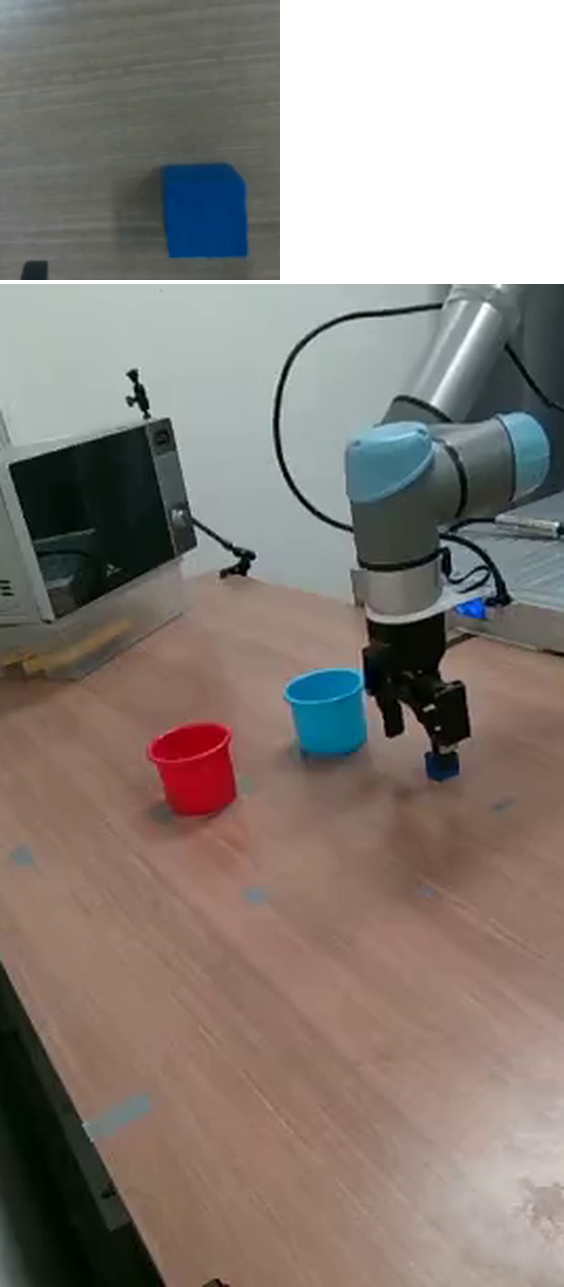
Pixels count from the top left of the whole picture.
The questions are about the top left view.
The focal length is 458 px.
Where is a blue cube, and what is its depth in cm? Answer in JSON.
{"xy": [204, 210], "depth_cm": 15.0}
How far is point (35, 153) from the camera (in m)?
0.179
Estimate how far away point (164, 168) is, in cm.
17.2
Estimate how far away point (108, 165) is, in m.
0.178
